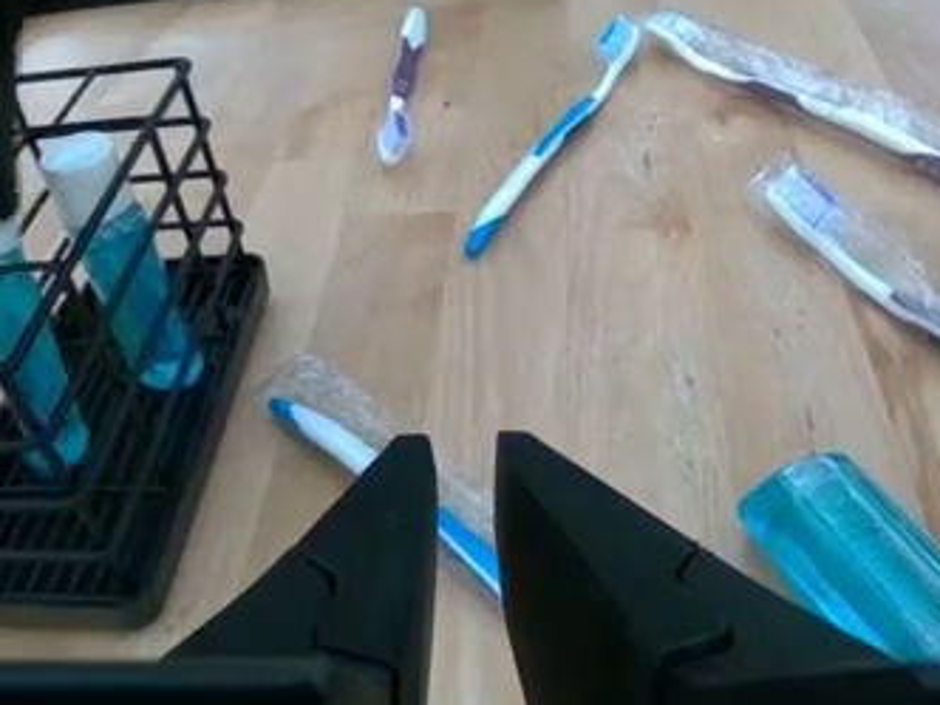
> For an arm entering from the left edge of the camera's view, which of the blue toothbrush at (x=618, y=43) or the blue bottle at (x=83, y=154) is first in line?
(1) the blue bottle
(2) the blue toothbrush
1
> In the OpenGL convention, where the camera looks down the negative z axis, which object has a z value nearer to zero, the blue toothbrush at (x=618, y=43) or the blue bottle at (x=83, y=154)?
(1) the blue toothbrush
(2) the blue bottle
2
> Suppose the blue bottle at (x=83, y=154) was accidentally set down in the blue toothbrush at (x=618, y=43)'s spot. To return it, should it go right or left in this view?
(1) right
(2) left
2
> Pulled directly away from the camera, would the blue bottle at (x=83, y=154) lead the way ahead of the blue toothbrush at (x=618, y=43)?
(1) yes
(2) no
2
